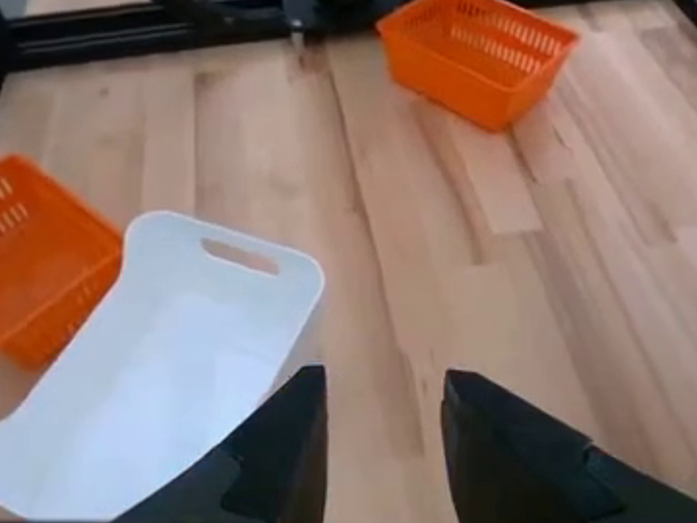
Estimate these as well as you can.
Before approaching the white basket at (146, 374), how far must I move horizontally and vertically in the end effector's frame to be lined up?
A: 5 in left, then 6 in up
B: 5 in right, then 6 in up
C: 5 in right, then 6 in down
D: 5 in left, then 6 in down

D

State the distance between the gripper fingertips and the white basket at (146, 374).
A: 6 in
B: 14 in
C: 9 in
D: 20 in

B

